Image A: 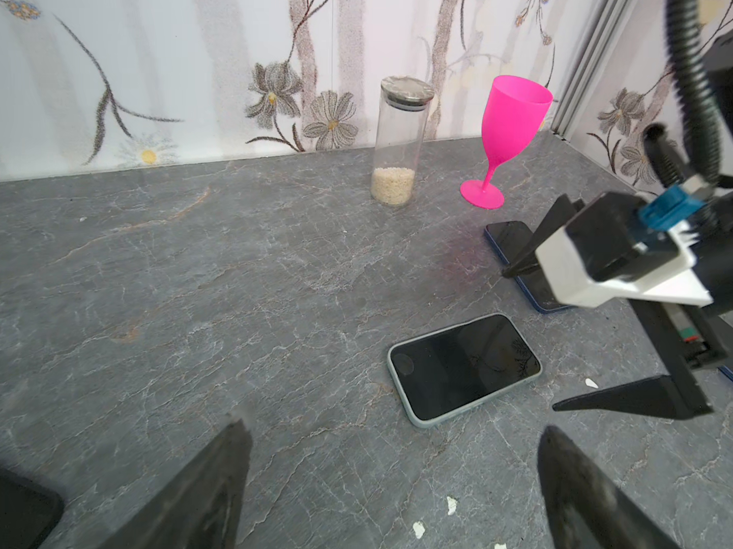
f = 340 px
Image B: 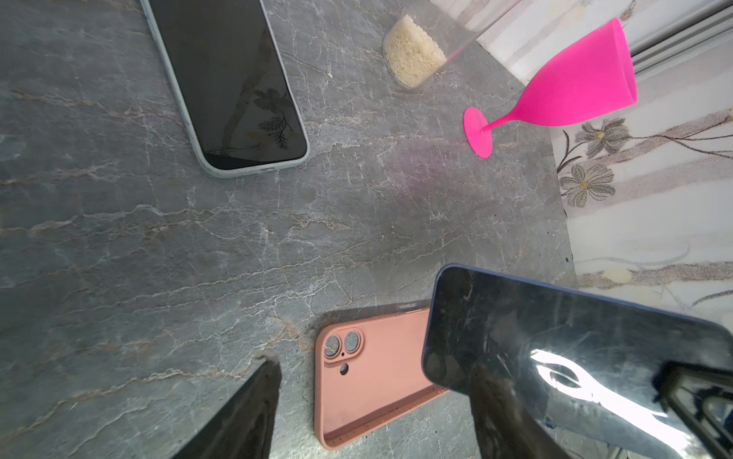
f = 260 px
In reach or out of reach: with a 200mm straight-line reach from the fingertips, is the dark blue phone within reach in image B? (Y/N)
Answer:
Y.
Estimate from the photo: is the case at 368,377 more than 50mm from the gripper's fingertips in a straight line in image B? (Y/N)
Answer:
Y.
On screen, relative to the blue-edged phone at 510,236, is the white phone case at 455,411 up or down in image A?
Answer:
down
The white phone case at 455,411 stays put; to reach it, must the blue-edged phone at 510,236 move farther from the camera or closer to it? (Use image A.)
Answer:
closer
